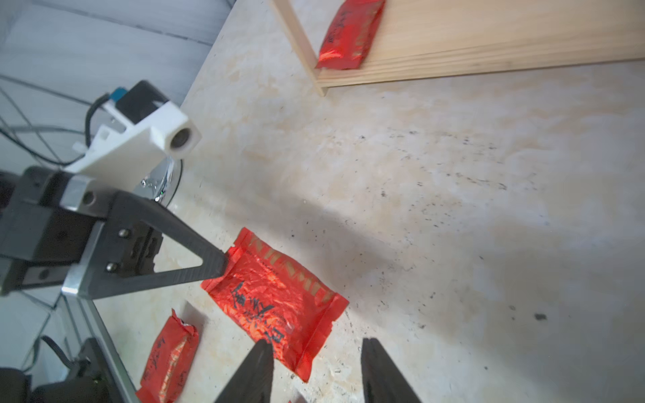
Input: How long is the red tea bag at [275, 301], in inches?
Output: 3.2 in
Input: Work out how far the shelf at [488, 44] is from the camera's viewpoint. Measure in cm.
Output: 19.3 cm
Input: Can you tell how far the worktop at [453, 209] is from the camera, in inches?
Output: 7.4 in
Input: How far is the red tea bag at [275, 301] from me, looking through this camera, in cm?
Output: 14.0 cm
